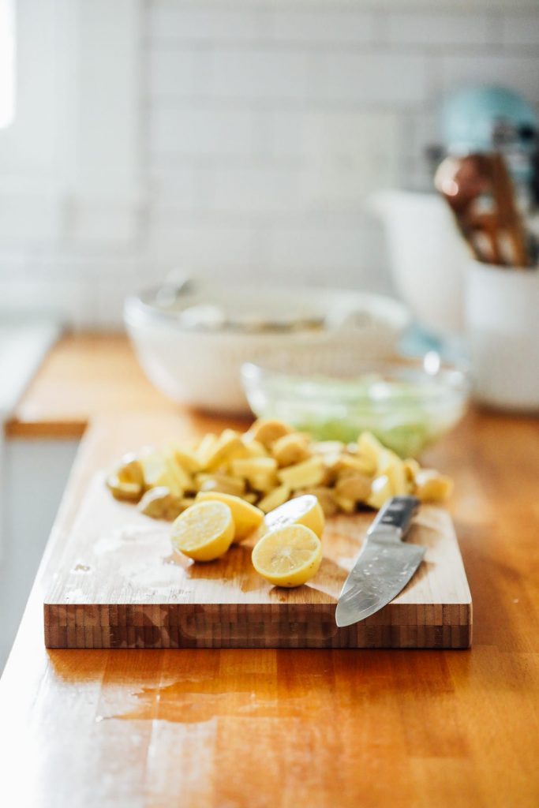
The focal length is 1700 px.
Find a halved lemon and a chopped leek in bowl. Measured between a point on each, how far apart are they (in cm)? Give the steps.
Halved lemon: pixel (288, 556), depth ~ 137.0 cm
Chopped leek in bowl: pixel (363, 399), depth ~ 182.6 cm
Difference across the image ~ 15.4 cm
Depth difference = 182.6 - 137.0 = 45.6 cm
Distance = sqrt(difference across the image**2 + depth difference**2) = sqrt(15.4**2 + 45.6**2) = 48.1 cm
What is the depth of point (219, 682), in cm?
129.6
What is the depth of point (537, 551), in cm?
159.0
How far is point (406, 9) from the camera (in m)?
2.50
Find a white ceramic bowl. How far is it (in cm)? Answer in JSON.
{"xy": [248, 335], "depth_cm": 200.8}
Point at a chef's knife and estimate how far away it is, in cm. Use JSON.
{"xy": [380, 563], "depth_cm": 141.6}
